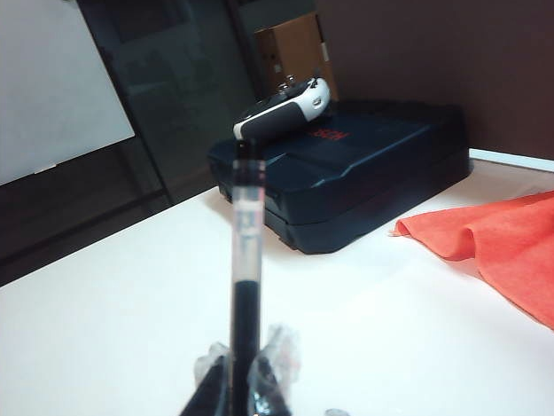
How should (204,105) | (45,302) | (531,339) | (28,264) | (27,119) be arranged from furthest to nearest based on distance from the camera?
(204,105)
(28,264)
(27,119)
(45,302)
(531,339)

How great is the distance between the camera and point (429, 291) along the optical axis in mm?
365

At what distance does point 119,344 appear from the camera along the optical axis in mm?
444

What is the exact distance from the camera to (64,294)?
0.60 meters

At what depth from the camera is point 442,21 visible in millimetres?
484

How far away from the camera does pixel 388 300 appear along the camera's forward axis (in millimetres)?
372

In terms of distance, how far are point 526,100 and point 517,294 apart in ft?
0.77

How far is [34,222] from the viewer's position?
2296mm

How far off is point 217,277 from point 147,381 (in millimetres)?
154

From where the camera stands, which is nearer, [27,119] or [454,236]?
[454,236]

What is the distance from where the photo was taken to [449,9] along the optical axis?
46.8 cm

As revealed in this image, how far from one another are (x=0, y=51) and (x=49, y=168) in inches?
23.46

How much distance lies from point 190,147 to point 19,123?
95.4cm

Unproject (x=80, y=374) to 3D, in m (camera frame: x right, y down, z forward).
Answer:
(-0.203, 0.172, 0.420)

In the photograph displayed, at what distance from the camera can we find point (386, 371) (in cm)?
30.5

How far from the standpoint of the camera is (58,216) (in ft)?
7.72

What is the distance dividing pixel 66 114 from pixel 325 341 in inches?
87.08

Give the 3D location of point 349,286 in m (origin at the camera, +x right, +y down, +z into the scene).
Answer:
(0.073, 0.080, 0.406)

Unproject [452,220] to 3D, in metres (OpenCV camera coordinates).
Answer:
(0.185, 0.013, 0.425)

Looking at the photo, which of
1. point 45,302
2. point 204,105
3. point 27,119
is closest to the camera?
point 45,302

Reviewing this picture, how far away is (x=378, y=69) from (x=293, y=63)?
6.519 feet

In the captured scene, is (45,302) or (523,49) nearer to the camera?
(523,49)
